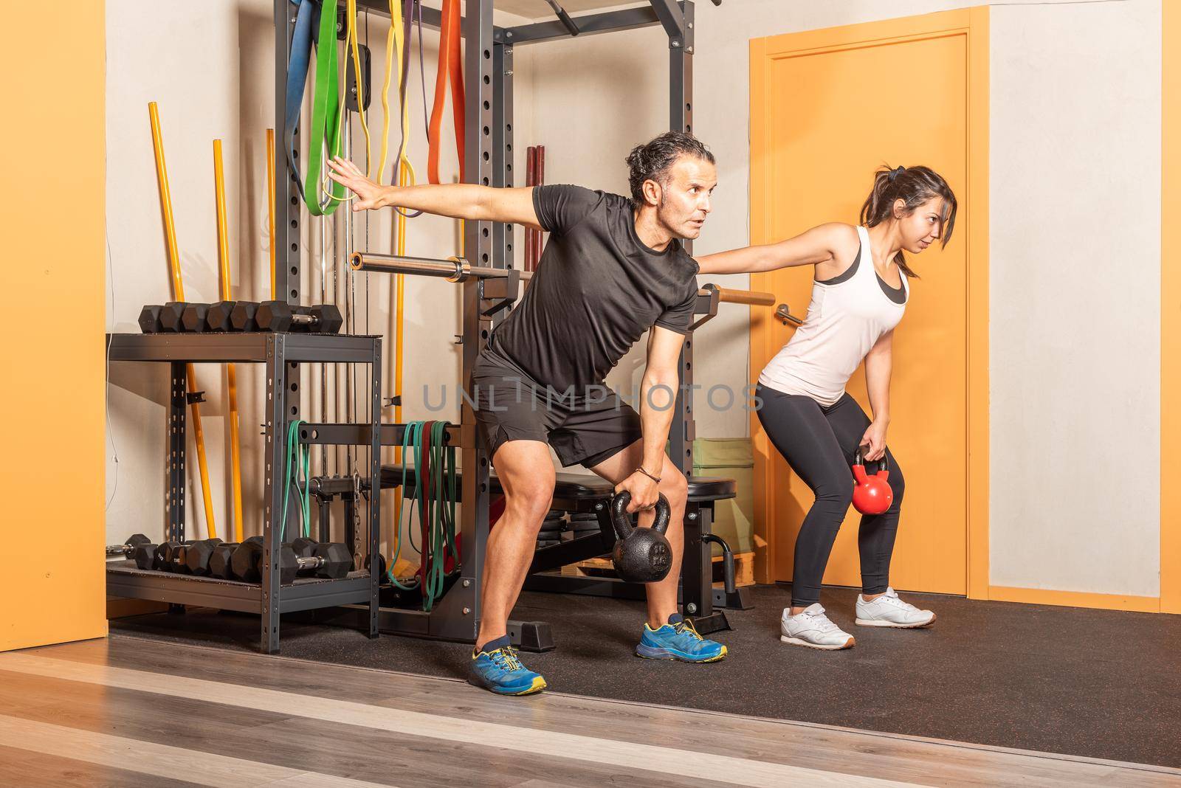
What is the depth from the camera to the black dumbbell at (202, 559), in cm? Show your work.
Opposite edges: (189, 545), (221, 544)
Physical size across the view ≈ 9.4 cm
Size in the image = √((221 − 189)² + (545 − 544)²) = 32 px
Focal length ≈ 1170 px
Distance = focal length × physical size ÷ size in the image = 1170 × 9.4 ÷ 32 = 343.7 cm
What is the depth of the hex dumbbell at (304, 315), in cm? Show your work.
Opposite edges: (254, 315), (342, 319)
Physical size across the view ≈ 24.7 cm
Size in the image = √((342 − 254)² + (319 − 315)²) = 88 px
Distance = focal length × physical size ÷ size in the image = 1170 × 24.7 ÷ 88 = 328.4 cm
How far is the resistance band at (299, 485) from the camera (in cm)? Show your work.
Opposite edges: (301, 420), (300, 536)
Physical size across the view ≈ 35.5 cm
Size in the image = √((301 − 300)² + (536 − 420)²) = 116 px
Distance = focal length × physical size ÷ size in the image = 1170 × 35.5 ÷ 116 = 358.1 cm
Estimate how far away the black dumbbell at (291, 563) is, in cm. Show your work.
Opposite edges: (230, 559), (353, 562)
Physical size across the view ≈ 34.9 cm
Size in the image = √((353 − 230)² + (562 − 559)²) = 123 px
Distance = focal length × physical size ÷ size in the image = 1170 × 34.9 ÷ 123 = 332.0 cm
